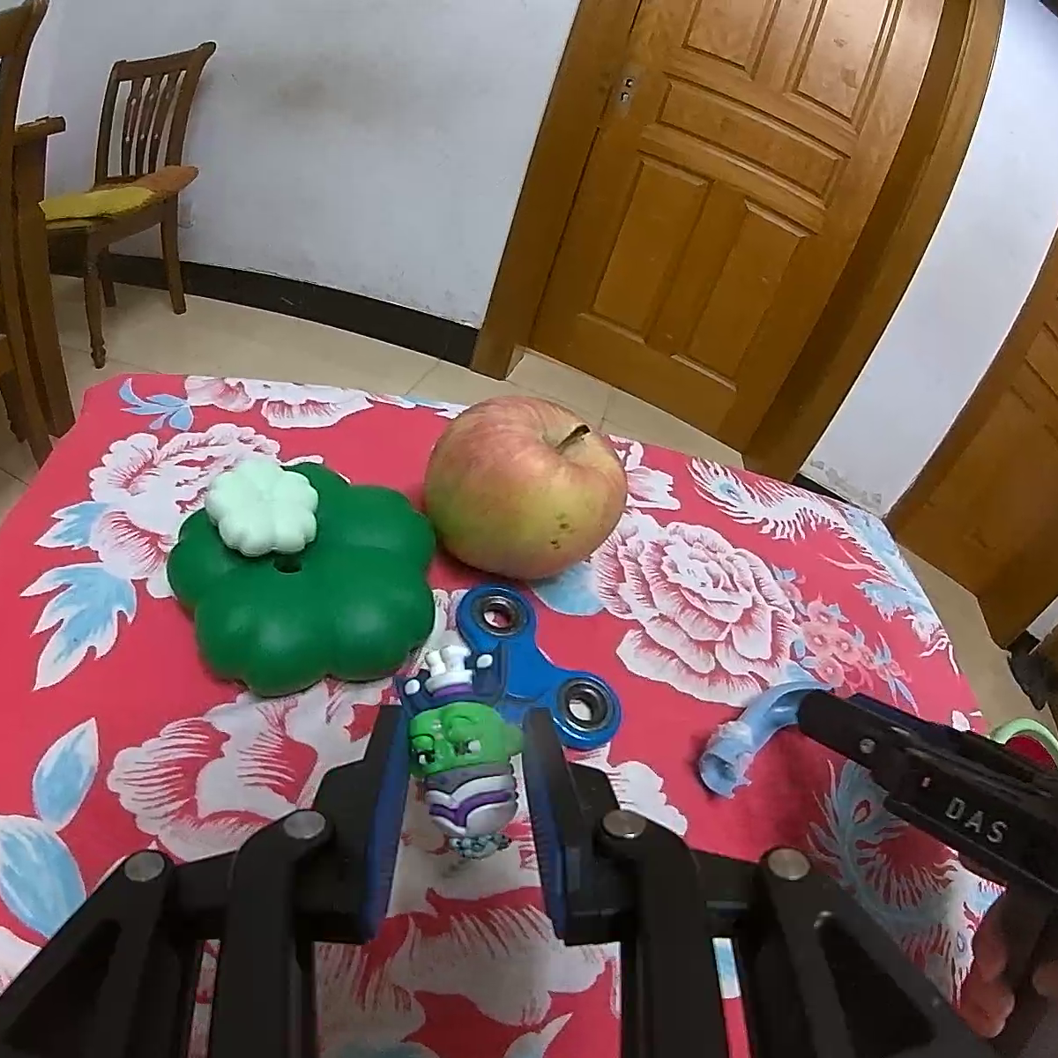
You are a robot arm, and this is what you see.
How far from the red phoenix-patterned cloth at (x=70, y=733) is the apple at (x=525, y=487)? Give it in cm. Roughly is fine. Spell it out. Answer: seventeen centimetres
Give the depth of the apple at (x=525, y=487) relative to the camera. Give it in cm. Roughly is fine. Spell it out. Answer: seventeen centimetres
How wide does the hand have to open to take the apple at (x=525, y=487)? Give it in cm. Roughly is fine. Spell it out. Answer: seven centimetres
